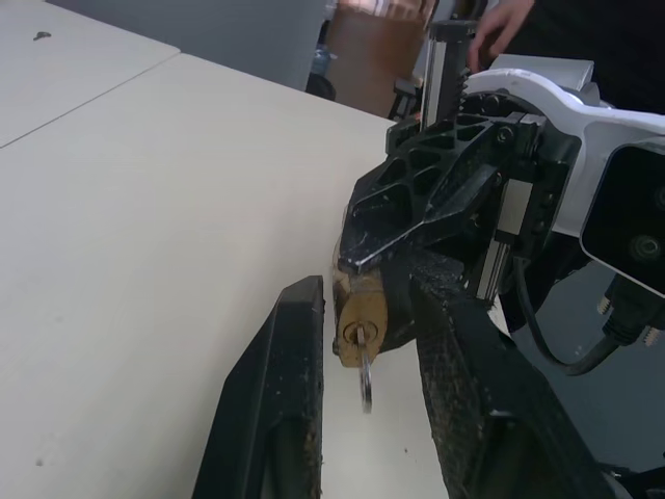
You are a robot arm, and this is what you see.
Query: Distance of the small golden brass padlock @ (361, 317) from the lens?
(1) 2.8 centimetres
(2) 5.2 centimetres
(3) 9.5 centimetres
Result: 3
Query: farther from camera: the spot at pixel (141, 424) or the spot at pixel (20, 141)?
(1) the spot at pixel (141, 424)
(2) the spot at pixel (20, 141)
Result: 2
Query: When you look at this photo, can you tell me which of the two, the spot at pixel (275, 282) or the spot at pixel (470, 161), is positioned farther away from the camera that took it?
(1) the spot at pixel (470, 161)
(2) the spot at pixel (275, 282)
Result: 2
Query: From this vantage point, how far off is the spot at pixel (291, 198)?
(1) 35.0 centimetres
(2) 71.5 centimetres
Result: 1
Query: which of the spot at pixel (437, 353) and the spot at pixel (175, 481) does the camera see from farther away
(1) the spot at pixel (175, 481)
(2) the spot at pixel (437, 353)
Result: 1
